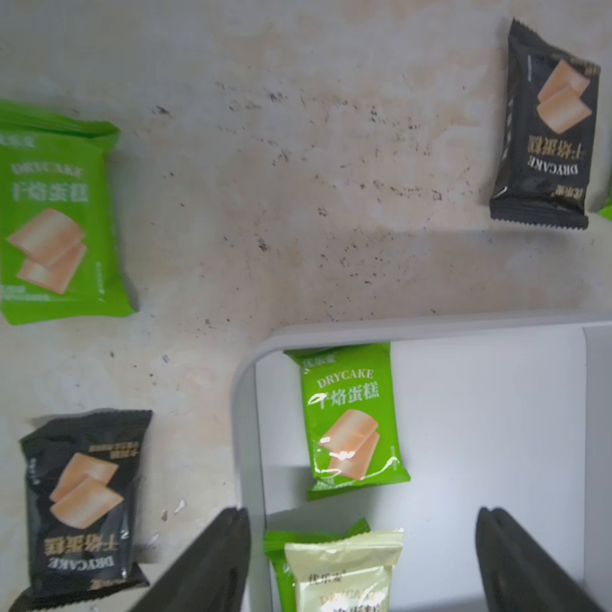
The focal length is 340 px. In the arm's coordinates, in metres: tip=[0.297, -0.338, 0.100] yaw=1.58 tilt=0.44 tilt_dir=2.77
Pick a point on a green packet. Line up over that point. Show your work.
Green packet: pixel (351, 418)
Where the gripper would land: (325, 430)
Gap right in the picture ≈ 0.011 m
Gap up in the picture ≈ 0.004 m
Picture right, in the arm's axes = (cos(yaw), sin(yaw)) = (cos(1.58), sin(1.58)) = (-0.009, 1.000)
Picture up, in the arm's axes = (-sin(yaw), cos(yaw)) = (-1.000, -0.009)
Move = gap right × picture right + gap up × picture up = 0.011 × (-0.009, 1.000) + 0.004 × (-1.000, -0.009) = (-0.004, 0.011) m
Target = tip + move = (0.297, -0.338) + (-0.004, 0.011) = (0.293, -0.327) m
Distance to move = √((-0.004)² + 0.011²) = 0.012 m
Lined up before the move (within 0.02 m)? 0.012 < 0.02, so yes
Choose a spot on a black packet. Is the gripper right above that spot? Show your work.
Black packet: pixel (82, 498)
Where the gripper would land: (325, 430)
Gap right in the picture ≈ -0.108 m
Gap up in the picture ≈ -0.032 m
Picture right, in the arm's axes = (cos(yaw), sin(yaw)) = (cos(1.58), sin(1.58)) = (-0.009, 1.000)
Picture up, in the arm's axes = (-sin(yaw), cos(yaw)) = (-1.000, -0.009)
Move = gap right × picture right + gap up × picture up = -0.108 × (-0.009, 1.000) + (-0.032) × (-1.000, -0.009) = (0.033, -0.108) m
Target = tip + move = (0.297, -0.338) + (0.033, -0.108) = (0.330, -0.446) m
Distance to move = √(0.033² + (-0.108)²) = 0.113 m
Lined up (within 0.02 m)? 0.113 ≥ 0.02, so no
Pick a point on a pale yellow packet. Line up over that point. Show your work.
Pale yellow packet: pixel (342, 572)
Where the gripper would land: (325, 430)
Gap right in the picture ≈ 0.006 m
Gap up in the picture ≈ -0.057 m
Picture right, in the arm's axes = (cos(yaw), sin(yaw)) = (cos(1.58), sin(1.58)) = (-0.009, 1.000)
Picture up, in the arm's axes = (-sin(yaw), cos(yaw)) = (-1.000, -0.009)
Move = gap right × picture right + gap up × picture up = 0.006 × (-0.009, 1.000) + (-0.057) × (-1.000, -0.009) = (0.057, 0.007) m
Target = tip + move = (0.297, -0.338) + (0.057, 0.007) = (0.354, -0.331) m
Distance to move = √(0.057² + 0.007²) = 0.057 m
Lined up before the move (within 0.02 m)? 0.057 ≥ 0.02, so no
